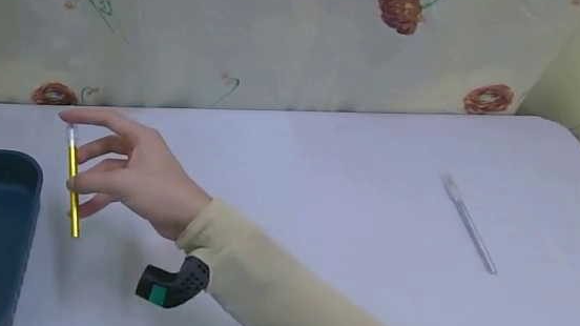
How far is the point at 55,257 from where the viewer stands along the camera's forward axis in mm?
572

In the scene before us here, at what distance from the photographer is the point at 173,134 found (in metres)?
0.727

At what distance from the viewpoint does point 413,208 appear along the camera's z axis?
2.369ft

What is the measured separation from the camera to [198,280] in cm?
42.1

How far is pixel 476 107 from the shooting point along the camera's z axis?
849 mm

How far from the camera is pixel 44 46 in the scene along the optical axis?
632 mm

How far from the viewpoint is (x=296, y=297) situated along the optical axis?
42.6 centimetres

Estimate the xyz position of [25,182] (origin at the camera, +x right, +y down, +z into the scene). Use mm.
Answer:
(-311, 33, 601)

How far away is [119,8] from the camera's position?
0.597 metres

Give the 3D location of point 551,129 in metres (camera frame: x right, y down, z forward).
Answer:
(0.345, -0.059, 0.869)

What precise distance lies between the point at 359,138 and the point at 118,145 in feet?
1.225

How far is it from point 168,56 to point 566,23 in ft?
1.559

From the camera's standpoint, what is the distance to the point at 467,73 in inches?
30.74

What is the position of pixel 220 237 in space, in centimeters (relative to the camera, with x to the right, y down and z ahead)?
(-5.4, 6.3, 42.6)
